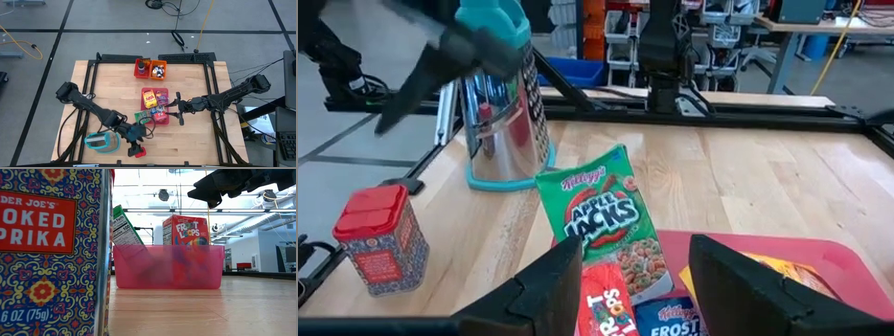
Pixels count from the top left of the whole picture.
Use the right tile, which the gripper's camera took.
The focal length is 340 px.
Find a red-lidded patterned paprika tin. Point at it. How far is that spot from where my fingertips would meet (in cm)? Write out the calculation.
Where the fingertips would meet: at (634, 248), depth ≈ 10.9 cm
Red-lidded patterned paprika tin: at (380, 240), depth ≈ 27.9 cm
Forward = object depth - fingertip depth = 27.9 - 10.9 = 17.0 cm
Right of the fingertips ≈ -19.4 cm
Down from the fingertips ≈ 2.3 cm
Straight-line distance = √(forward² + right² + down²) = √(17.0² + (-19.4)² + 2.3²) = 25.9 cm
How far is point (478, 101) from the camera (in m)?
0.400
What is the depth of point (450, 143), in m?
0.551
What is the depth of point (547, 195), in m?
0.256
